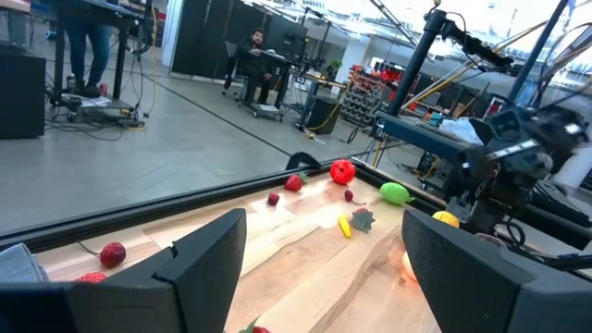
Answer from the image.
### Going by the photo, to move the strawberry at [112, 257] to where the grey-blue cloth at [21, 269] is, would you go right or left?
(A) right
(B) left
B

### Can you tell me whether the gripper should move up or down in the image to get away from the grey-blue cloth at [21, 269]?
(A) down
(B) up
B

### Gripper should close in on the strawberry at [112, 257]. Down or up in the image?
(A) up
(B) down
B

